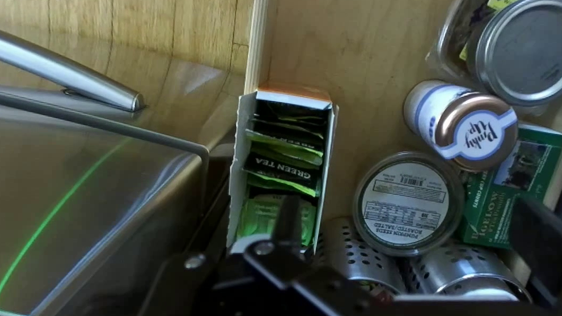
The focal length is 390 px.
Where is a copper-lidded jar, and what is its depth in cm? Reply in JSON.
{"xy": [481, 134], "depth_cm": 32.1}
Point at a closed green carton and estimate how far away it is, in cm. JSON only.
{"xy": [497, 203], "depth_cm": 40.3}
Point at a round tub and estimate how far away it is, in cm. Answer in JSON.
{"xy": [406, 203], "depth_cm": 41.9}
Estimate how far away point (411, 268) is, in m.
0.432
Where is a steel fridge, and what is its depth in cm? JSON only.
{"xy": [95, 214], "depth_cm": 23.7}
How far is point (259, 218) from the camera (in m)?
0.368
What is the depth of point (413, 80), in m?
0.445
